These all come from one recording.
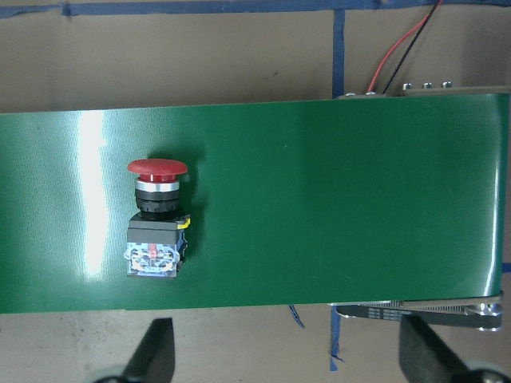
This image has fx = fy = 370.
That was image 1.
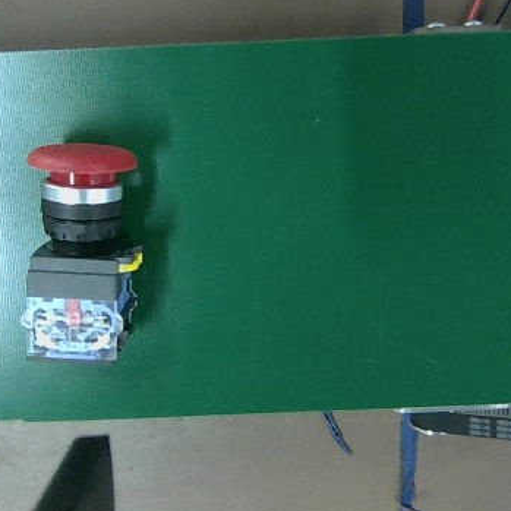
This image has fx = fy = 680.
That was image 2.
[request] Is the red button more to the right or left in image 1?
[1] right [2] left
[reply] 2
